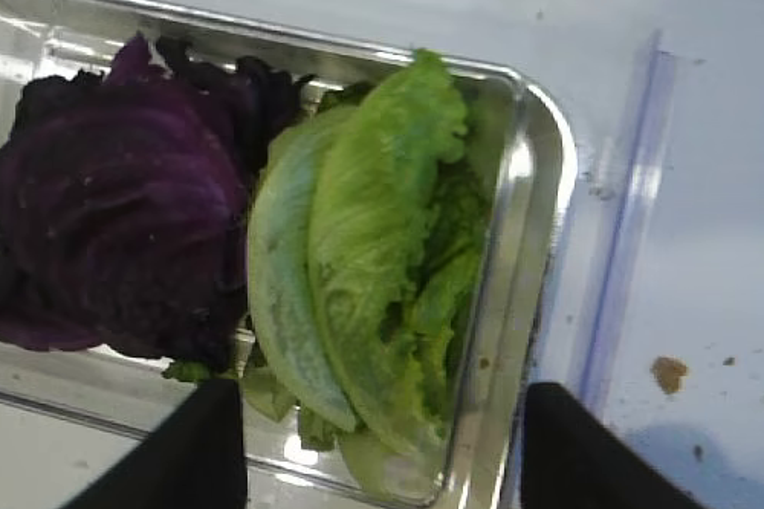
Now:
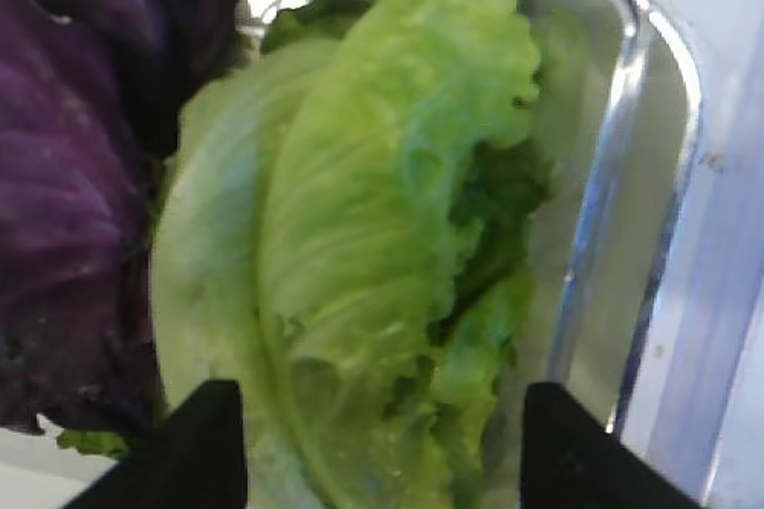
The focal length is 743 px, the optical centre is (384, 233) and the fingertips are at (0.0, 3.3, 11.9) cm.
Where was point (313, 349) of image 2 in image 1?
[339, 283]
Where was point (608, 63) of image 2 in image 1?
[514, 121]
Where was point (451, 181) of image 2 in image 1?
[419, 177]
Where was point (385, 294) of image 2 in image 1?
[382, 244]
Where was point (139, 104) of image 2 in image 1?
[243, 143]
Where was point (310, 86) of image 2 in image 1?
[343, 129]
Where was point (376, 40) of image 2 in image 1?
[379, 99]
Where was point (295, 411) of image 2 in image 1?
[326, 329]
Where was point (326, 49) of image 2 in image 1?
[352, 110]
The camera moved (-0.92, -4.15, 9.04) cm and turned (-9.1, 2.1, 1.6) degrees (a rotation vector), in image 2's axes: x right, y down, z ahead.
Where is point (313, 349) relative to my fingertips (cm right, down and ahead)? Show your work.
In image 1: (339, 283)
Lens distortion: small
Corrected for the turn = (339, 283) rotated by (9.1, -2.1, -1.6) degrees = (311, 166)
Shift in y = 166 - 349 = -183 px
Pixels from centre = 166 - 233 = -67 px
Depth = (focal length * move down - pixels from centre * move ahead) / shift = (743 * (-4.15) - (-67) * 9.04) / (-183) = (-3083.45 - (-605.68)) / (-183) = -2477.77 / (-183) = 13.5 cm
Right of the camera = (x - centre x) * depth / focal length = (313 - 384) * 13.5 / 743 = -1.3 cm
Down from the camera = (y - centre y) * depth / focal length = (349 - 233) * 13.5 / 743 = 2.1 cm
Offset = (right, down, depth) - fingertips = (-1.3, 2.1, 13.5) - (0.0, 3.3, 11.9) = (-1.3, -1.2, 1.6) cm
Between the fingers? no
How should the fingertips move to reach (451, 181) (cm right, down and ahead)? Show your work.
In image 1: (419, 177)
Lens distortion: small
Corrected for the turn = (419, 177) rotated by (9.1, -2.1, -1.6) degrees = (389, 55)
Shift in y = 55 - 181 = -126 px
Pixels from centre = 55 - 233 = -178 px
Depth = (focal length * move down - pixels from centre * move ahead) / shift = (743 * (-4.15) - (-178) * 9.04) / (-126) = (-3083.45 - (-1609.12)) / (-126) = -1474.33 / (-126) = 11.7 cm
Right of the camera = (x - centre x) * depth / focal length = (451 - 384) * 11.7 / 743 = 1.1 cm
Down from the camera = (y - centre y) * depth / focal length = (181 - 233) * 11.7 / 743 = -0.8 cm
Offset = (right, down, depth) - fingertips = (1.1, -0.8, 11.7) - (0.0, 3.3, 11.9) = (1.1, -4.1, -0.2) cm
Between the fingers? no
